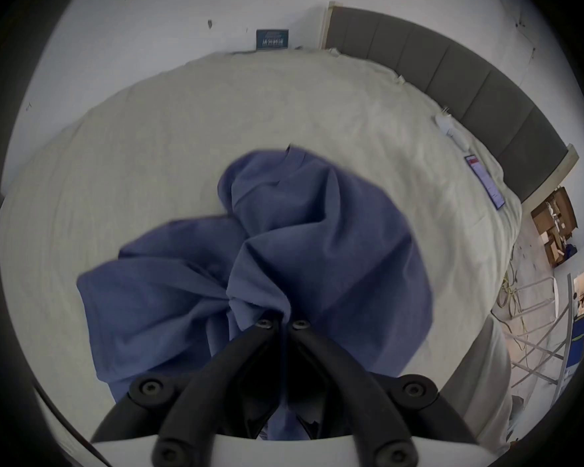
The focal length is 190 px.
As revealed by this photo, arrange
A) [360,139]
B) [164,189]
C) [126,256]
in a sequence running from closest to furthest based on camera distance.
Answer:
[126,256], [164,189], [360,139]

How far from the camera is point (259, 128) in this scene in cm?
24.7

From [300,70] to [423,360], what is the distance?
65.3cm

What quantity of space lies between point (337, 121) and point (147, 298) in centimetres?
36.0

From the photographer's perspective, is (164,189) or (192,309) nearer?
(192,309)

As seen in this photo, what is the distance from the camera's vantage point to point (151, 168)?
0.642 feet

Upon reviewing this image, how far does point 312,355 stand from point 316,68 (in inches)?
25.33

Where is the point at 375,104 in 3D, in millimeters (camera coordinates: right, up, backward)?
(193, 289, -334)

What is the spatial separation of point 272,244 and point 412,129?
410 mm

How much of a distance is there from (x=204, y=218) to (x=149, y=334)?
0.124 metres

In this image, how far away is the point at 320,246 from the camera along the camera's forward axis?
13.5cm

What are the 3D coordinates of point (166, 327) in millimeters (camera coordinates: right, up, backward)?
(-106, -81, -124)

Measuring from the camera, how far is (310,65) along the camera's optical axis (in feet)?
1.396

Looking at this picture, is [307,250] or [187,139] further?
[187,139]

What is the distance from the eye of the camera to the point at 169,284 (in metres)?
0.137

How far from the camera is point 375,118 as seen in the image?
1.001 ft

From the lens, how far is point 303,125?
0.262 m

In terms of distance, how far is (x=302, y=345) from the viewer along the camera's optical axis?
0.248 ft

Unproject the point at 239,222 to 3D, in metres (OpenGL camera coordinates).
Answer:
(-0.049, 0.010, -0.168)

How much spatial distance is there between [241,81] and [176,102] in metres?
0.154

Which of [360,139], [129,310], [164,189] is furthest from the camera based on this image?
[360,139]

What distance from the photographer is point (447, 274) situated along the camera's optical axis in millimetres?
188
